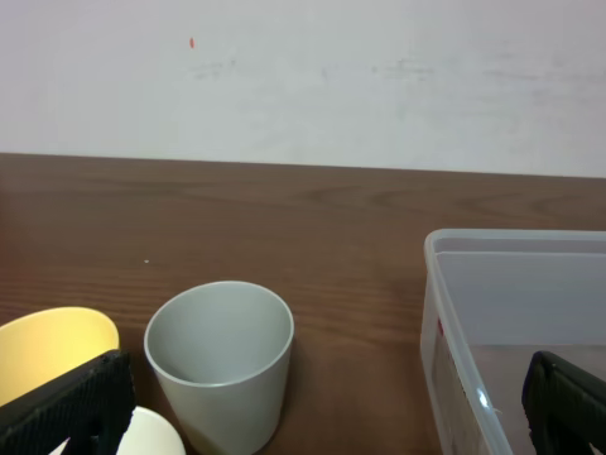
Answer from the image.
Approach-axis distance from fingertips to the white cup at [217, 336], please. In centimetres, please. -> 13.6 centimetres
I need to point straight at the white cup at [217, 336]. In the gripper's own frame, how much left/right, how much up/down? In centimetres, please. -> 7.0 centimetres to the left, 10.8 centimetres down
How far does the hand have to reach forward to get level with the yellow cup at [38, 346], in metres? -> 0.104 metres
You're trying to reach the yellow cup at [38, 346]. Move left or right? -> Left
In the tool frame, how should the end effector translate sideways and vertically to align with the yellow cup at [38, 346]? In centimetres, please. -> 16.1 centimetres to the left, 8.8 centimetres down
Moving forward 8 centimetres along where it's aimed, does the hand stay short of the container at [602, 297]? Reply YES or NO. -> YES
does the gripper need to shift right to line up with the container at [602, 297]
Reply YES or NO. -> YES
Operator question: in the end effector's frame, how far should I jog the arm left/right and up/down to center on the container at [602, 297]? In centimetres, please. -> 21.6 centimetres to the right, 11.6 centimetres down
